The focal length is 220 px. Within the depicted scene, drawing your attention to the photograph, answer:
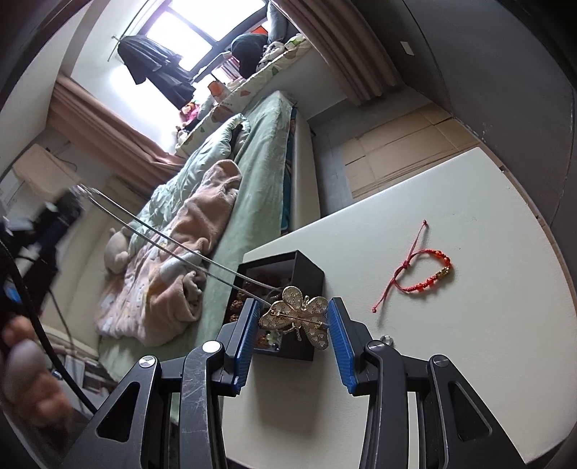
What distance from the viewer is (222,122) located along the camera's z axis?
1525mm

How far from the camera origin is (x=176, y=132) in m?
1.93

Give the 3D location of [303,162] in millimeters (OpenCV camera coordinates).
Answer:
(54, -395, 974)

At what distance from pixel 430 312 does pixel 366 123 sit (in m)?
1.38

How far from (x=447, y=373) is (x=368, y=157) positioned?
1.16 m

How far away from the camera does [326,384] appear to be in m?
0.20

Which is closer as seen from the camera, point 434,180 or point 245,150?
point 434,180

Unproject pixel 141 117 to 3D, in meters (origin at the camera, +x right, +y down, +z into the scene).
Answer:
(-1.520, -1.319, 1.568)

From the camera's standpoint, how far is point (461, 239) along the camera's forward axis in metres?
0.18

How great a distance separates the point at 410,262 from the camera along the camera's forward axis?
21.4 centimetres

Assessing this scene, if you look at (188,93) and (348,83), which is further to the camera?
(188,93)

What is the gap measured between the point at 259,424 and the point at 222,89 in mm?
1978

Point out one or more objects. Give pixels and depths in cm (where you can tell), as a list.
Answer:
- gold filigree butterfly brooch [298, 316]: 12.5 cm
- cream desk [451, 343]: 14.6 cm
- open black jewelry box [308, 285]: 25.0 cm
- thin silver chain [186, 249]

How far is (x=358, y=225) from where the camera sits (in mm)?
286

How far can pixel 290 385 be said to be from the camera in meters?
0.23

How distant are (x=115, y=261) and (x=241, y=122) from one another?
123.7 centimetres

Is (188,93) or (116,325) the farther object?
(188,93)

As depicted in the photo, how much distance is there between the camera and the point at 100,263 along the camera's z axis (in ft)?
4.49
